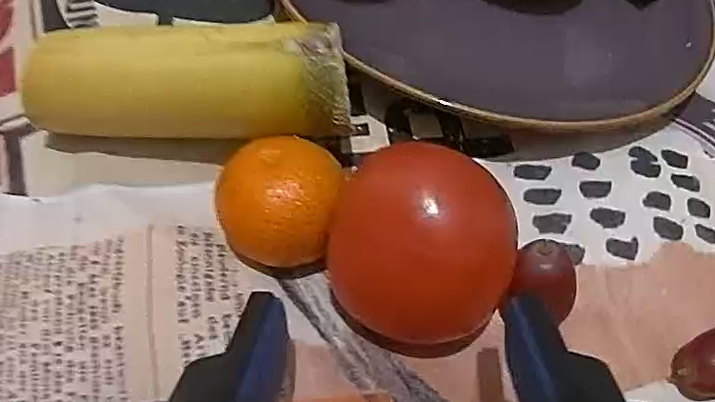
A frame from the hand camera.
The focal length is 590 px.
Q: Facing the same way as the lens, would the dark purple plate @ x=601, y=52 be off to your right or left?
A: right
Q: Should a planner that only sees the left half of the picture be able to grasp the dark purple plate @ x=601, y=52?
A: no
